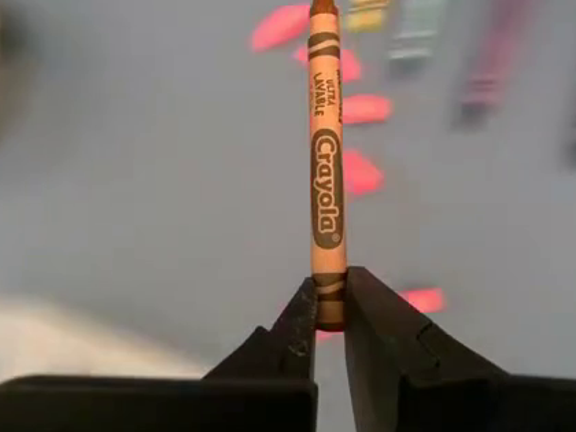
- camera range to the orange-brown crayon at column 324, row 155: 101 millimeters
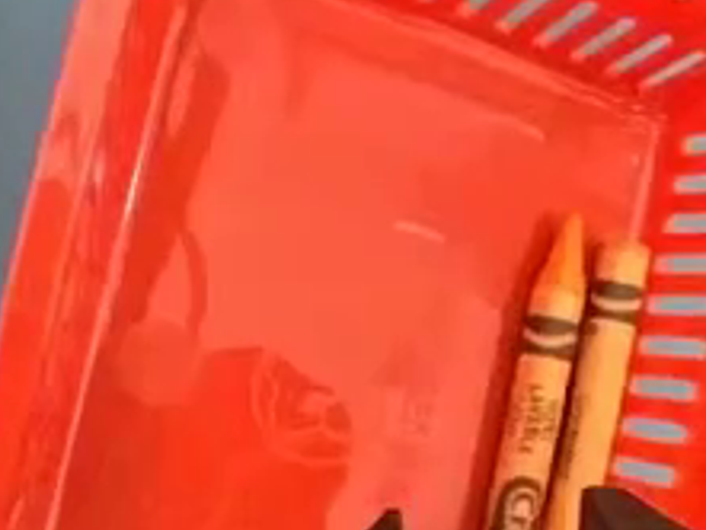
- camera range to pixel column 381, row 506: 165 millimeters
